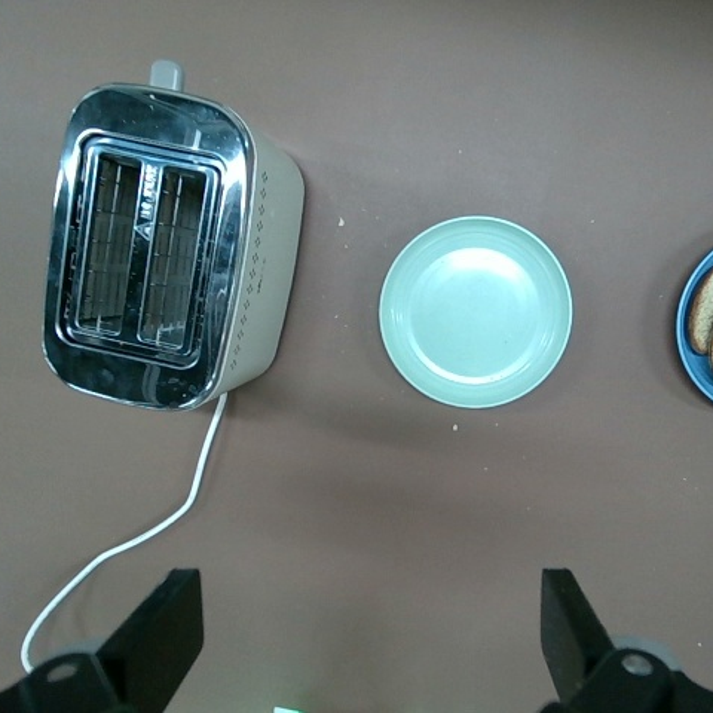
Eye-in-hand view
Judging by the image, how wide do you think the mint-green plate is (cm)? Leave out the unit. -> 20.0
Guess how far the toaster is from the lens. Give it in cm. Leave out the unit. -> 47.2
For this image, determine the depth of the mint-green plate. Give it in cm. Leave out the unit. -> 61.7
